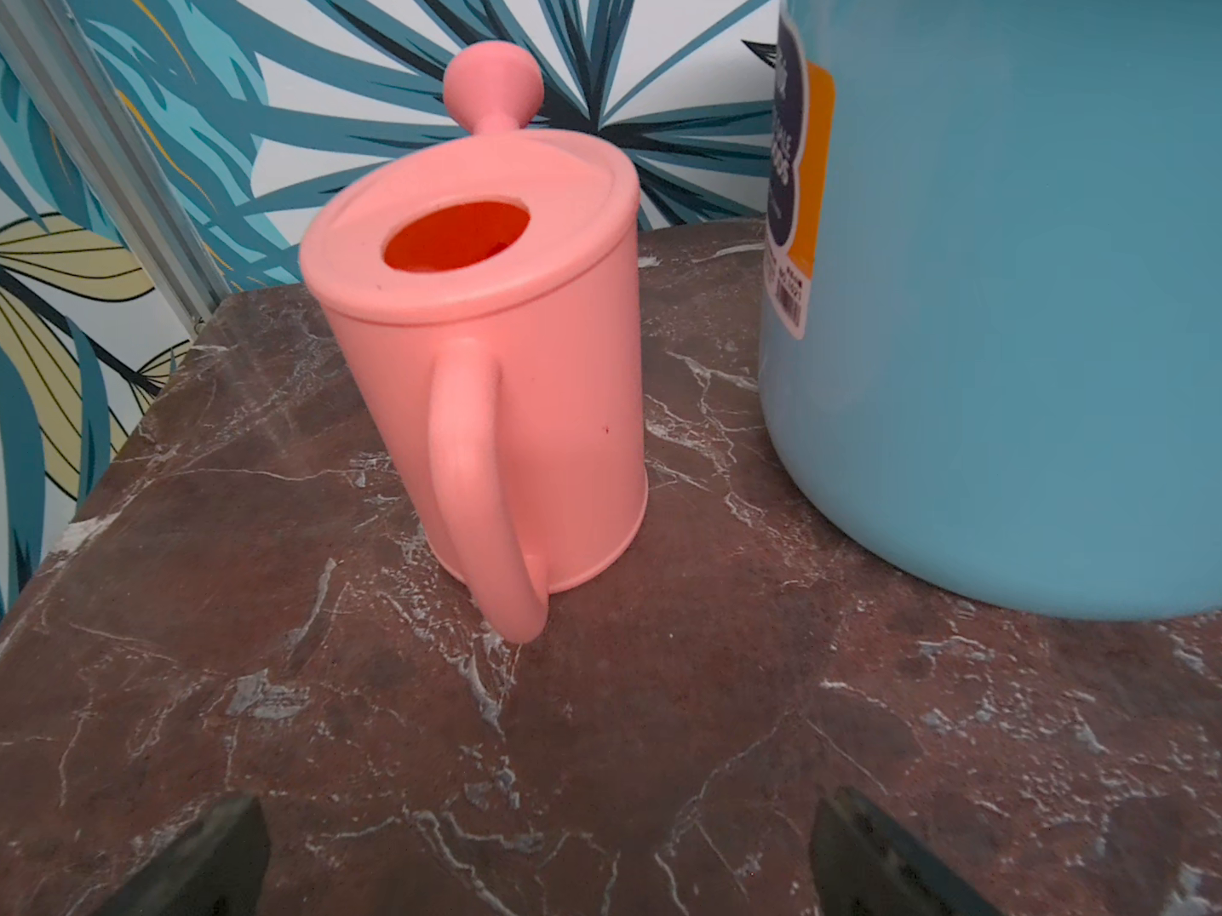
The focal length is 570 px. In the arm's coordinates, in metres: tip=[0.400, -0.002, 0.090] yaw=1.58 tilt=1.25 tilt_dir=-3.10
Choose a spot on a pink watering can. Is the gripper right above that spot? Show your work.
Pink watering can: at (484, 317)
Going straight down, the gripper lands at: (575, 914)
Error right in the image ≈ -0.007 m
Error up in the image ≈ 0.088 m
Image right, in the arm's axes = (cos(yaw), sin(yaw)) = (cos(1.58), sin(1.58)) = (-0.009, 1.000)
Image up, in the arm's axes = (-sin(yaw), cos(yaw)) = (-1.000, -0.009)
Move = error right × image right + error up × image up = -0.007 × (-0.009, 1.000) + 0.088 × (-1.000, -0.009) = (-0.088, -0.008) m
Target = tip + move = (0.400, -0.002) + (-0.088, -0.008) = (0.312, -0.010) m
Distance to move = √((-0.088)² + (-0.008)²) = 0.088 m
Lined up (within 0.02 m)? 0.088 ≥ 0.02, so no
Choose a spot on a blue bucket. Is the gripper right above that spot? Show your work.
Blue bucket: at (1058, 311)
Going straight down, the gripper lands at: (575, 914)
Error right in the image ≈ 0.104 m
Error up in the image ≈ 0.066 m
Image right, in the arm's axes = (cos(yaw), sin(yaw)) = (cos(1.58), sin(1.58)) = (-0.009, 1.000)
Image up, in the arm's axes = (-sin(yaw), cos(yaw)) = (-1.000, -0.009)
Move = error right × image right + error up × image up = 0.104 × (-0.009, 1.000) + 0.066 × (-1.000, -0.009) = (-0.067, 0.103) m
Target = tip + move = (0.400, -0.002) + (-0.067, 0.103) = (0.333, 0.101) m
Distance to move = √((-0.067)² + 0.103²) = 0.123 m
Lined up (within 0.02 m)? 0.123 ≥ 0.02, so no
